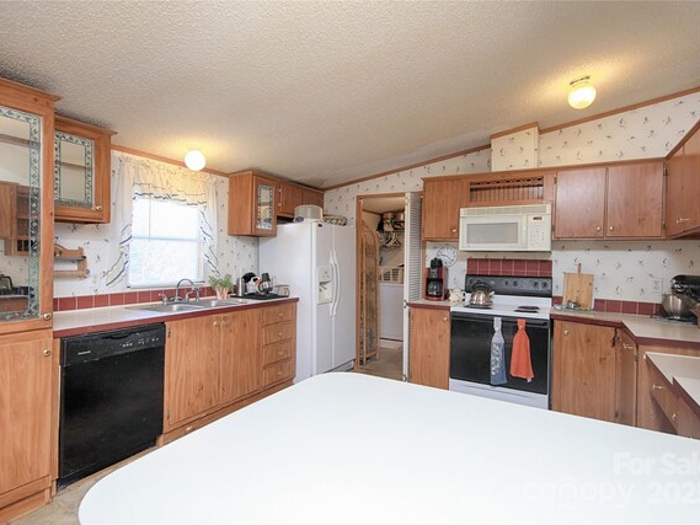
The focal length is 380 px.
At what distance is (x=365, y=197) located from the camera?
180 inches

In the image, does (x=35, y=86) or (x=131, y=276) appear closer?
(x=35, y=86)

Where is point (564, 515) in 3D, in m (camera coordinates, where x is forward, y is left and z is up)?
(0.62, -0.35, -0.41)

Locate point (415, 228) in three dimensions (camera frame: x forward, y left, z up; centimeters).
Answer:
(395, -68, 36)

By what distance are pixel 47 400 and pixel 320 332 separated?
91.7 inches

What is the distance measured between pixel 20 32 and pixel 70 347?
150cm

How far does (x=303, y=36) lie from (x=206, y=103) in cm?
87

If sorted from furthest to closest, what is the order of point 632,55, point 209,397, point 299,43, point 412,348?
point 412,348 → point 209,397 → point 632,55 → point 299,43

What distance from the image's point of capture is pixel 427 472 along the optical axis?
729 mm

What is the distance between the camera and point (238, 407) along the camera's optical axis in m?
3.18

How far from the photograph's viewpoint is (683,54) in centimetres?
233

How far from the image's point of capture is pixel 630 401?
2337 millimetres

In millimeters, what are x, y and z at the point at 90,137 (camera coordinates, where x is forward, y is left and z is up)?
(2429, 1687, 815)

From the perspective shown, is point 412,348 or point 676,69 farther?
point 412,348

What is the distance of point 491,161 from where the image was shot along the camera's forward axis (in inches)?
141

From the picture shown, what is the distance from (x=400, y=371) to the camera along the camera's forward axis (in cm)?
437

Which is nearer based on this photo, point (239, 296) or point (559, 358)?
point (559, 358)

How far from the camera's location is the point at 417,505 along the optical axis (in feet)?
2.07

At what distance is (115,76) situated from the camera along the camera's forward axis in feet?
6.37

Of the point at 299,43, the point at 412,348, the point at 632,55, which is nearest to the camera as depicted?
the point at 299,43

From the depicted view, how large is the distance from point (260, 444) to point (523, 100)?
2.92 m

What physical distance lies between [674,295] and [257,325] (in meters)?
3.19

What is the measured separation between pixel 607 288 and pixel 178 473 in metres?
3.59
